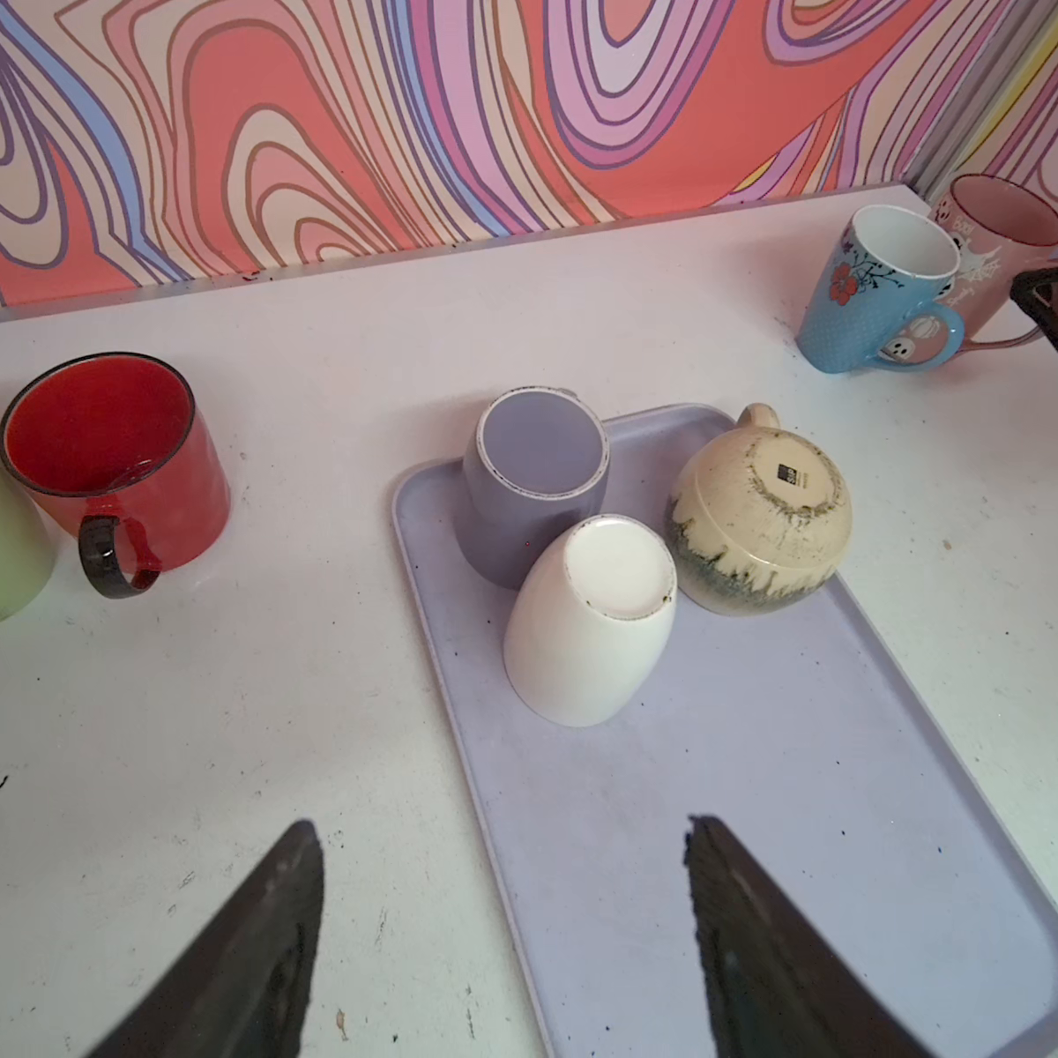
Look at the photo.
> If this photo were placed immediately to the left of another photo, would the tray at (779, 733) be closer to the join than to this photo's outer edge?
yes
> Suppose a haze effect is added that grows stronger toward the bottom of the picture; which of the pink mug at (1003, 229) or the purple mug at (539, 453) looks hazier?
the purple mug
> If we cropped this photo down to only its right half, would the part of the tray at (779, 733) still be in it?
yes
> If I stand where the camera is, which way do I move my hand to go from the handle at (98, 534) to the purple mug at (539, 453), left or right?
right
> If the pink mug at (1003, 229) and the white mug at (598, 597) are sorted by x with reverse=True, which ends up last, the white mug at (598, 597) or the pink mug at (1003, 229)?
the white mug
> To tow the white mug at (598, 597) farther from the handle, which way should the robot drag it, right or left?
right
